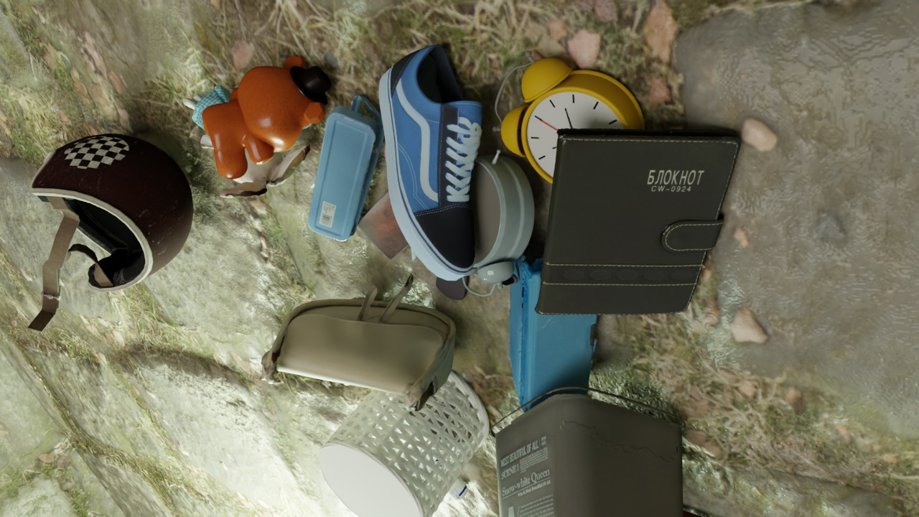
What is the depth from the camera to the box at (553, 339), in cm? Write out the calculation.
Edge pixels: (522, 256), (522, 404)
Actual size parallel to the image plane ≈ 17.9 cm
Size in pixels = 404 − 256 = 148 px
Focal length ≈ 660 px
Distance = focal length × actual size ÷ size in pixels = 660 × 17.9 ÷ 148 = 79.8 cm
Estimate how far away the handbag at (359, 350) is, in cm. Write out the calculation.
Edge pixels: (262, 357), (453, 356)
Actual size parallel to the image plane ≈ 24.7 cm
Size in pixels = √((453 − 262)² + (357 − 356)²) = 191 px
Distance = focal length × actual size ÷ size in pixels = 660 × 24.7 ÷ 191 = 85.4 cm
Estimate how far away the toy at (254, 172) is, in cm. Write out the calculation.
Edge pixels: (216, 85), (261, 195)
Actual size parallel to the image plane ≈ 16.0 cm
Size in pixels = √((261 − 216)² + (195 − 85)²) = 119 px
Distance = focal length × actual size ÷ size in pixels = 660 × 16.0 ÷ 119 = 88.7 cm
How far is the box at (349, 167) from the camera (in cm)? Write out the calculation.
Edge pixels: (362, 96), (334, 240)
Actual size parallel to the image plane ≈ 18.6 cm
Size in pixels = √((362 − 334)² + (240 − 96)²) = 147 px
Distance = focal length × actual size ÷ size in pixels = 660 × 18.6 ÷ 147 = 83.5 cm
